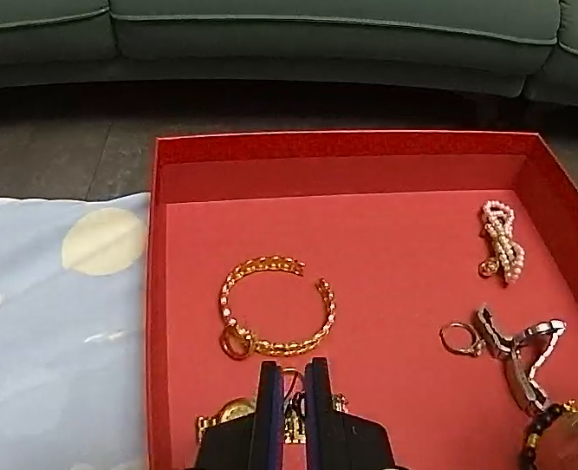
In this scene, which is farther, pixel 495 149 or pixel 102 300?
pixel 495 149

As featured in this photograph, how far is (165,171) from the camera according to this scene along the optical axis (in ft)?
0.970

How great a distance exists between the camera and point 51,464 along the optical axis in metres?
0.205

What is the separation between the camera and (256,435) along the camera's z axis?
0.299 feet

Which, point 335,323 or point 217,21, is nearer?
point 335,323

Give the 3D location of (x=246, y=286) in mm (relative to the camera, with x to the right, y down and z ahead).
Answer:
(-22, 27, 279)

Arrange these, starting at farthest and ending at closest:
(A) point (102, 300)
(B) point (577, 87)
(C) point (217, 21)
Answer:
1. (B) point (577, 87)
2. (C) point (217, 21)
3. (A) point (102, 300)

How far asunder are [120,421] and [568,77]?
880 mm

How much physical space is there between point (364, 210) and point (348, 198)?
1.3 centimetres

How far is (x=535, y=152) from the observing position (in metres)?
0.318

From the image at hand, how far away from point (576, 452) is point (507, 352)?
6.4 centimetres

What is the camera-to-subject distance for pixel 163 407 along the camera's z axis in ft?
0.697

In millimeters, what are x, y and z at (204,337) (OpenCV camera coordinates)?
(-41, 50, 256)

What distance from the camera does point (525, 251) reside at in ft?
1.021

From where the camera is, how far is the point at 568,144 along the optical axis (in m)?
1.075

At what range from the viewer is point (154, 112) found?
3.419 ft

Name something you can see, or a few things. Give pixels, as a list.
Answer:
- gold chain bracelet (278, 310)
- dark beaded bracelet (564, 466)

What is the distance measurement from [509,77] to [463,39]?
163mm
